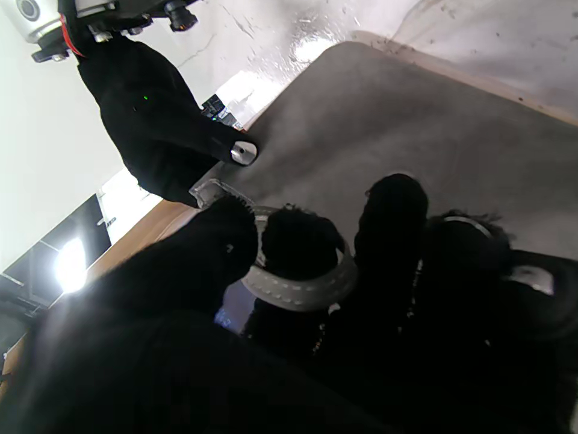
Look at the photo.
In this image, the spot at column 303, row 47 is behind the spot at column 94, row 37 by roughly 4.4 inches.
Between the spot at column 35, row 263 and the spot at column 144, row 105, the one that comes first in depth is the spot at column 144, row 105.
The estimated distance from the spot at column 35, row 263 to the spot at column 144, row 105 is 168.6 inches.
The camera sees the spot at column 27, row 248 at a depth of 49.6 inches.
